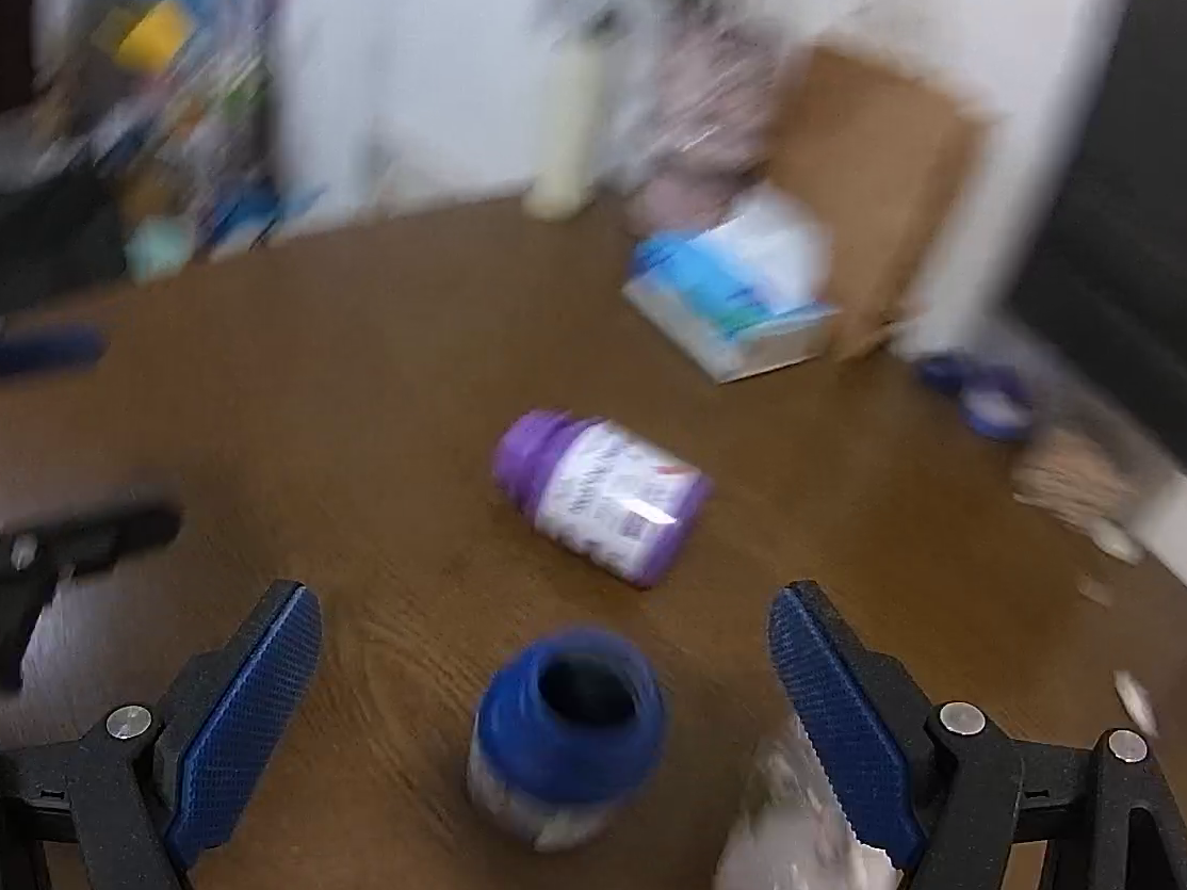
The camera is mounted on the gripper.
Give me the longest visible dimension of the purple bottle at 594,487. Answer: I'd say 10.3 cm.
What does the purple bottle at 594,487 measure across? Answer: Just about 6.3 cm.
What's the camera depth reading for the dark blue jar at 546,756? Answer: Around 16.9 cm.
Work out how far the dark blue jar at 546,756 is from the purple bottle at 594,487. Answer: Looks like 14.8 cm.
